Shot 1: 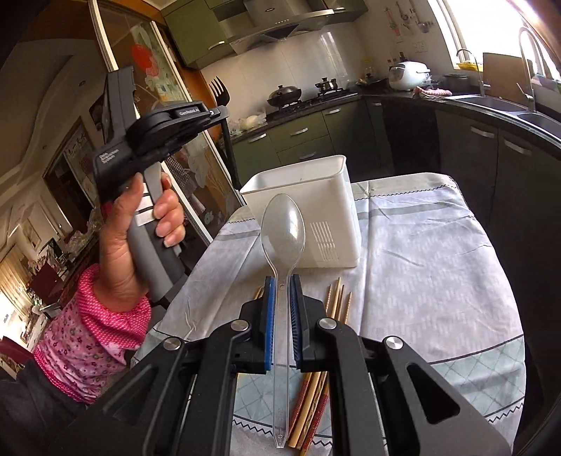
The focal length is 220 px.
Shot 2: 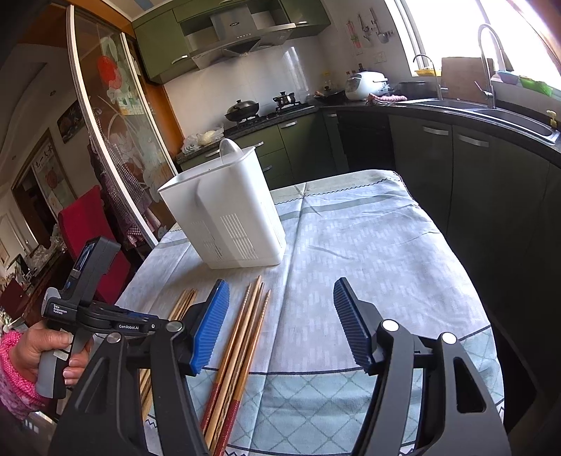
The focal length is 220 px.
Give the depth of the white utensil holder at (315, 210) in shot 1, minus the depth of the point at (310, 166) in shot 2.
-158.4cm.
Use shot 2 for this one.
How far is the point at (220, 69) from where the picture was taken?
168.2cm.
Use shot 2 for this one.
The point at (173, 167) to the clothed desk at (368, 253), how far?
166.0cm.
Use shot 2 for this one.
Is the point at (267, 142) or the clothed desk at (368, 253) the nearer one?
The clothed desk at (368, 253).
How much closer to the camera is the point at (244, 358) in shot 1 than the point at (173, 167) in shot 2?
144.9cm.
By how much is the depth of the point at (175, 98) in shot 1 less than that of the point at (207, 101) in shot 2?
67.8cm.
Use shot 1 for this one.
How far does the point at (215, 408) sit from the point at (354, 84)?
237.8cm.
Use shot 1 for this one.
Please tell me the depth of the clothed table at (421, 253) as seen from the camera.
27.7cm.
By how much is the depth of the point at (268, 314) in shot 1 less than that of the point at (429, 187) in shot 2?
69.4cm.
